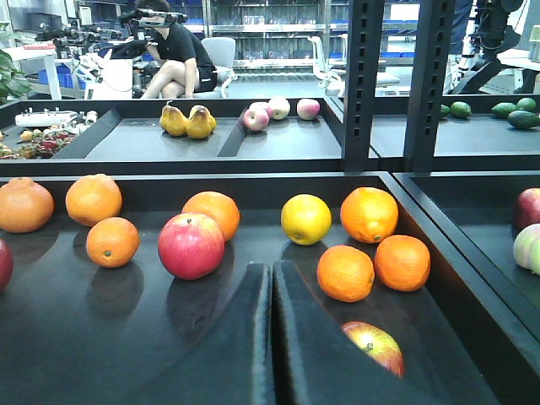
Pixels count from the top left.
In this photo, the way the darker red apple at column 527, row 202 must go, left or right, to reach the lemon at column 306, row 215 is left.
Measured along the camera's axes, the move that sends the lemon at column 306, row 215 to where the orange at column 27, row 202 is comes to 0.480 m to the left, 0.019 m up and 0.073 m forward.
